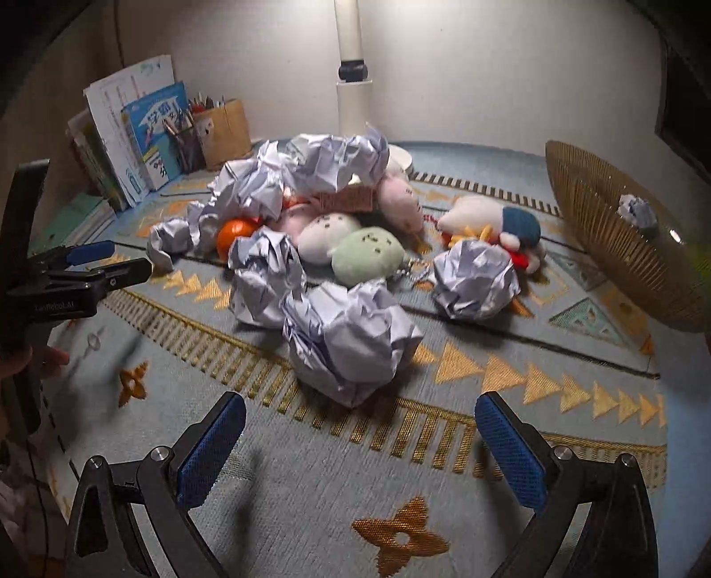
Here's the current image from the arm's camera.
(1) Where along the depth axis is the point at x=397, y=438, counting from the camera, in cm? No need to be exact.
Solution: 14 cm
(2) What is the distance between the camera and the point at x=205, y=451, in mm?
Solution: 72 mm
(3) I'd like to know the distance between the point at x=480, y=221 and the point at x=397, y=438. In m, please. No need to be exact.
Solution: 0.16 m
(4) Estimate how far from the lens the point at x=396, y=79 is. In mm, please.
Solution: 296 mm
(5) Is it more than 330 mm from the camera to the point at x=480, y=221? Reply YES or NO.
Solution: NO
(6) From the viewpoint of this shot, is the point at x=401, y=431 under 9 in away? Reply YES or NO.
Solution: YES
